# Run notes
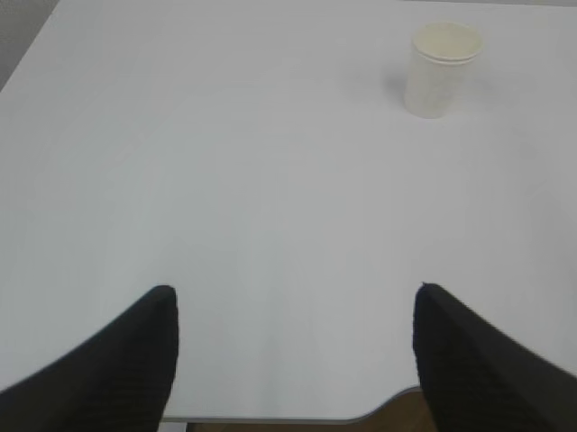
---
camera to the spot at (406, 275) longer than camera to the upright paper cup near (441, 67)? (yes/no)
No
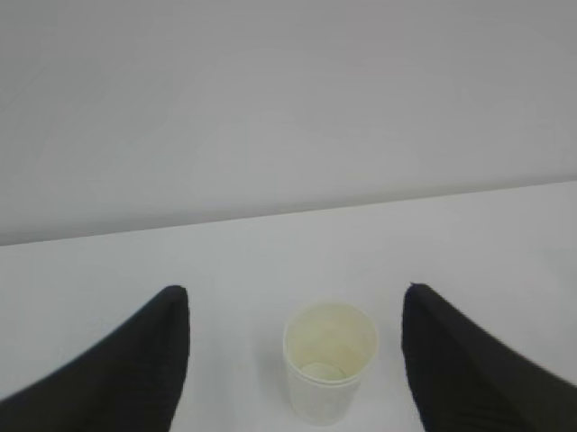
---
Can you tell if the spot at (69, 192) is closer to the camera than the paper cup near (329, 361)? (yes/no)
No
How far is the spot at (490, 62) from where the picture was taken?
50.0 cm
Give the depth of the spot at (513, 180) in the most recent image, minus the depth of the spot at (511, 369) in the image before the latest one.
57.9 cm
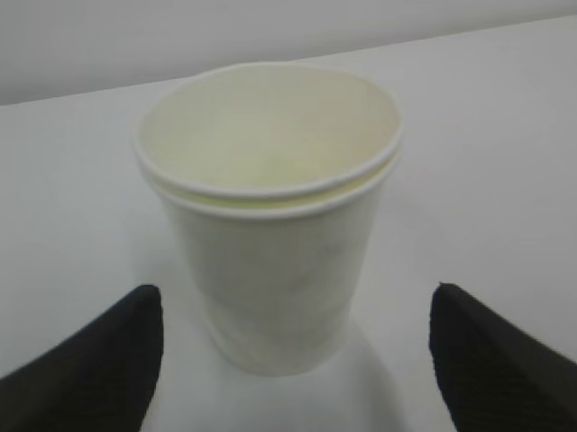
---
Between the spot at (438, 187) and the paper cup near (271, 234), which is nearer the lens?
The paper cup near (271, 234)
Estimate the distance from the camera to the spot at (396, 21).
42.1 cm
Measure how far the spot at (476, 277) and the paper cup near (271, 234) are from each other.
13.0 cm
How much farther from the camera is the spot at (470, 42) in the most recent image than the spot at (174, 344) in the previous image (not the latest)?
31.4 cm
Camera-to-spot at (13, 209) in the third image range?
22.8 cm
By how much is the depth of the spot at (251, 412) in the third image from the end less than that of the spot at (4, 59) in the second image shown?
6.2 cm
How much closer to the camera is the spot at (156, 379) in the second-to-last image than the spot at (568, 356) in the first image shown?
26.3 cm
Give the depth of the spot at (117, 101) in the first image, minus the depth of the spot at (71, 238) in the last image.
31.5 cm
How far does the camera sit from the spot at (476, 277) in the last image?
19.4 cm
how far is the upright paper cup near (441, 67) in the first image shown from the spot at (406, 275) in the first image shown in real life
22.0 cm
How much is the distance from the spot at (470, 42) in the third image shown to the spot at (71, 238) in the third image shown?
38.1 cm
